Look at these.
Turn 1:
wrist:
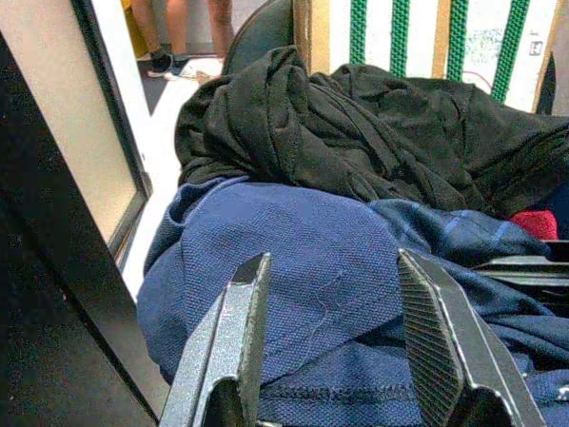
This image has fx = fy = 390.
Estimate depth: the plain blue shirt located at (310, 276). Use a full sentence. The depth of the plain blue shirt located at (310, 276) is 17 centimeters.
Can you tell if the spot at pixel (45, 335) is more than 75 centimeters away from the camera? no
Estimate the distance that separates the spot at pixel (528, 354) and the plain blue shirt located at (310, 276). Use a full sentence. In the real scene, the spot at pixel (528, 354) and the plain blue shirt located at (310, 276) are separated by 10 centimeters, point to point.
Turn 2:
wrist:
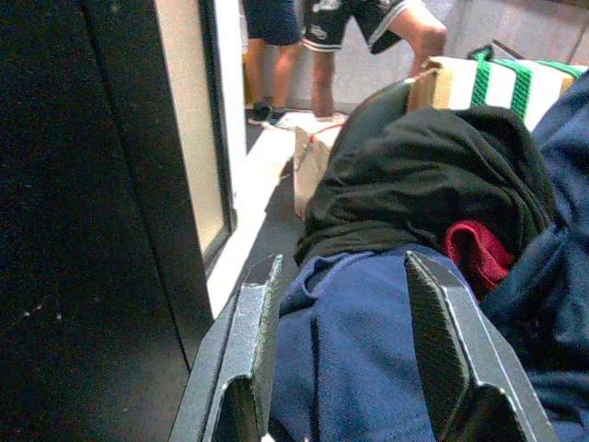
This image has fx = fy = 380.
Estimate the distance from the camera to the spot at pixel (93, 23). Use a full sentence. The spot at pixel (93, 23) has a depth from the camera of 25 centimeters.
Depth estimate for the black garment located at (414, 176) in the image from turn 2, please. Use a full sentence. The black garment located at (414, 176) in the image from turn 2 sits 26 centimeters from the camera.
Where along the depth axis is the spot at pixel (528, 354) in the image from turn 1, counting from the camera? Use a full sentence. Along the camera's viewing axis, the spot at pixel (528, 354) in the image from turn 1 is 16 centimeters out.
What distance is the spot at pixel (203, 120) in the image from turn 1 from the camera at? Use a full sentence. Measured from the camera, the spot at pixel (203, 120) in the image from turn 1 is 27 centimeters away.
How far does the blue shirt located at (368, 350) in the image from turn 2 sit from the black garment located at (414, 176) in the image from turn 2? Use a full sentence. The real-world distance between the black garment located at (414, 176) in the image from turn 2 and the blue shirt located at (368, 350) in the image from turn 2 is approximately 13 centimeters.
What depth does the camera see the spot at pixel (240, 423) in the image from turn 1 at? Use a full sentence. The camera is separated from the spot at pixel (240, 423) in the image from turn 1 by 7 centimeters.
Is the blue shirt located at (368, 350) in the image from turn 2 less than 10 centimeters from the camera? no
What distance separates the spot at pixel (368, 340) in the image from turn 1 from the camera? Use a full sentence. The spot at pixel (368, 340) in the image from turn 1 sits 16 centimeters from the camera.
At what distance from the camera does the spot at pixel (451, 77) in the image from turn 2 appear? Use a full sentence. Measured from the camera, the spot at pixel (451, 77) in the image from turn 2 is 36 centimeters away.
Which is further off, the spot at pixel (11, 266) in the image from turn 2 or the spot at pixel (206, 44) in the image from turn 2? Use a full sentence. Between the spot at pixel (11, 266) in the image from turn 2 and the spot at pixel (206, 44) in the image from turn 2, the object deeper in the scene is the spot at pixel (206, 44) in the image from turn 2.
